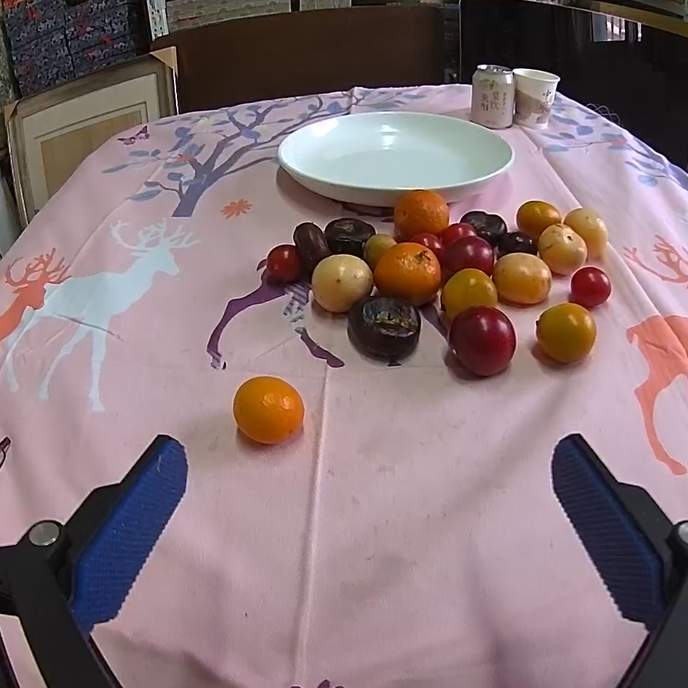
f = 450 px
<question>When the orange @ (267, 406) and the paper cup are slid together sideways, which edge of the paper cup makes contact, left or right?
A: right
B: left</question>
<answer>B</answer>
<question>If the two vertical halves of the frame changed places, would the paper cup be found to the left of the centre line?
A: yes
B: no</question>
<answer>A</answer>
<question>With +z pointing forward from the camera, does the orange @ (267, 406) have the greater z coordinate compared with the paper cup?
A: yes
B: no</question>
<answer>B</answer>
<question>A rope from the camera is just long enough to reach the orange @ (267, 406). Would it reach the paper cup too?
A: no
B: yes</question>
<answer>A</answer>
